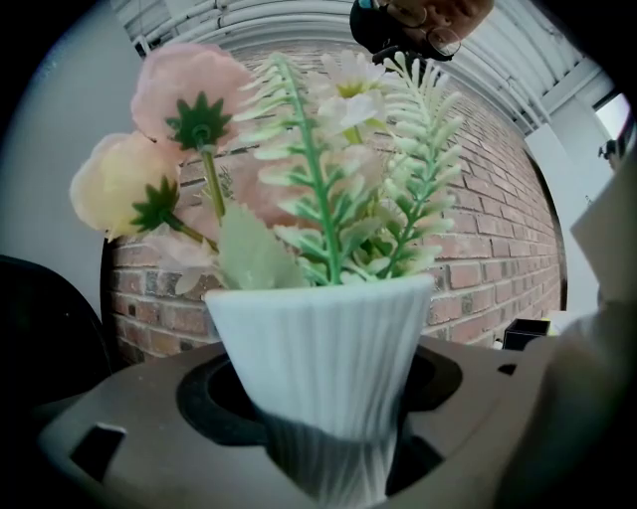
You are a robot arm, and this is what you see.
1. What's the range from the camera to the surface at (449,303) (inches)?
8.8 inches.
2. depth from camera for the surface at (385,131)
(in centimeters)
27.3 centimeters.
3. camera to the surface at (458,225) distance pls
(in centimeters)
24.9 centimeters.
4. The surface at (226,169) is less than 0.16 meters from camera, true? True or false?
False.
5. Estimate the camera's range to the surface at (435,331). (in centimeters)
21.5 centimeters.
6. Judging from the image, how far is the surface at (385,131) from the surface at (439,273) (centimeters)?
33.1 centimeters.
